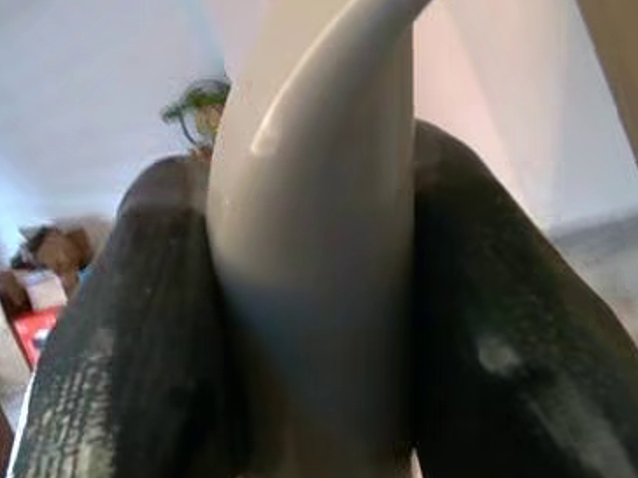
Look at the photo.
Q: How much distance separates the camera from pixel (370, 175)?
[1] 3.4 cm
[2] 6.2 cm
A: 2
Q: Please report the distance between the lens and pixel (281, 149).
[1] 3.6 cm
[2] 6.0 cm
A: 2
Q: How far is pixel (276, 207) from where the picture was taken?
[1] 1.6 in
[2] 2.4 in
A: 2
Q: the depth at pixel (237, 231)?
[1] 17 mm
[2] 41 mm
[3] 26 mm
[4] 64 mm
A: 4
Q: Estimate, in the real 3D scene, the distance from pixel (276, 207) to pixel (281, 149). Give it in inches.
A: 0.2 in.
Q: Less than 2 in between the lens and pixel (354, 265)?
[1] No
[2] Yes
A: 1
